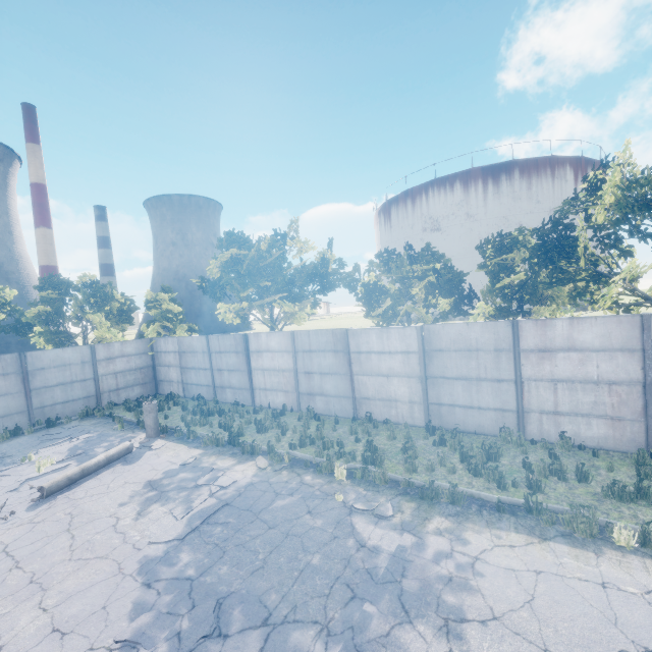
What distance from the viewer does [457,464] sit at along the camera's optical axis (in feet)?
29.5

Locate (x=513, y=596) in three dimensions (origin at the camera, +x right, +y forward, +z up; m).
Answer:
(2.83, 4.90, -4.07)

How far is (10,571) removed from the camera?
6328 millimetres

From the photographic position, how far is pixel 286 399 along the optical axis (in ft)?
49.9

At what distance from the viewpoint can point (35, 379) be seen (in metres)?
16.1

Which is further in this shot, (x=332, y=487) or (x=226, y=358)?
(x=226, y=358)

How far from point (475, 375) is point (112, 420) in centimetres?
1633

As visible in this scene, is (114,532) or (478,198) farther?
(478,198)

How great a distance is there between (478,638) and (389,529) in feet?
7.81

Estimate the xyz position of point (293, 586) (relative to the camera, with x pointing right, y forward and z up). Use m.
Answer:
(-0.53, 5.42, -4.33)

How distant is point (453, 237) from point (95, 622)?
7449 centimetres

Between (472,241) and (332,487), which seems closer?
(332,487)

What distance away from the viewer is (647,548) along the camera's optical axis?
5.58 metres

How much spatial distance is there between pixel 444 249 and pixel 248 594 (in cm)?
7311

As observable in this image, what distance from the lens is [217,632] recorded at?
473 centimetres

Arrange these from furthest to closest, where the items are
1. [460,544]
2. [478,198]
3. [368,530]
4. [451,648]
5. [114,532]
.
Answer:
1. [478,198]
2. [114,532]
3. [368,530]
4. [460,544]
5. [451,648]

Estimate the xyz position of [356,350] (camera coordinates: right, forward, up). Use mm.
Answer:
(1180, 12805, -980)

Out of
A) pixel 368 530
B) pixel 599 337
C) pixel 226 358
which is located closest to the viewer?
pixel 368 530

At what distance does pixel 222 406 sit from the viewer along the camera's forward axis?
16.9m

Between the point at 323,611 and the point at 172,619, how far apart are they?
2.31 m

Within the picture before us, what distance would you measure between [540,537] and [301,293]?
12.5 m

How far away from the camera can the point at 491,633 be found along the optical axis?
439 centimetres

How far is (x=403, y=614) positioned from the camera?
4.76 metres
